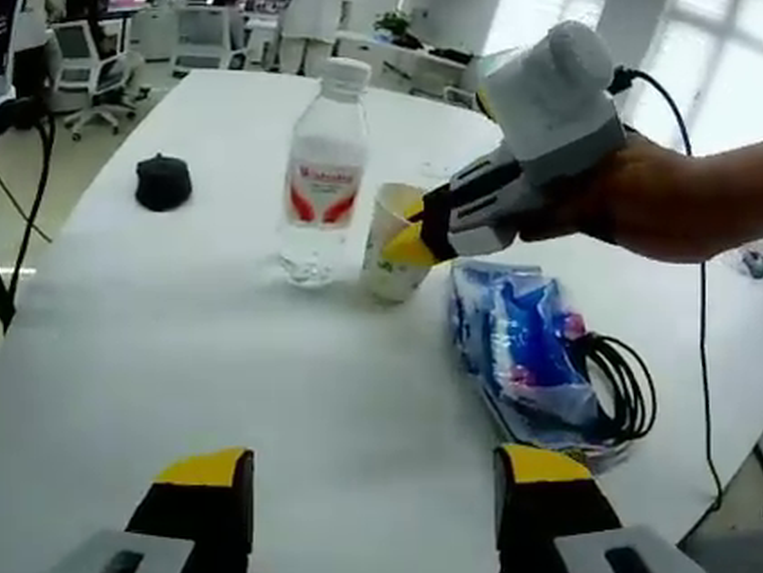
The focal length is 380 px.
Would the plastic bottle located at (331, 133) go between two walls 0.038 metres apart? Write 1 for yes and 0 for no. 0
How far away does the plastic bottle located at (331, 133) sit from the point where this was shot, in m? approx. 0.230 metres
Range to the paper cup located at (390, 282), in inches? approx. 12.1 inches
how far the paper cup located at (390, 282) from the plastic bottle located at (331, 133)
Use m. approx. 0.130 metres
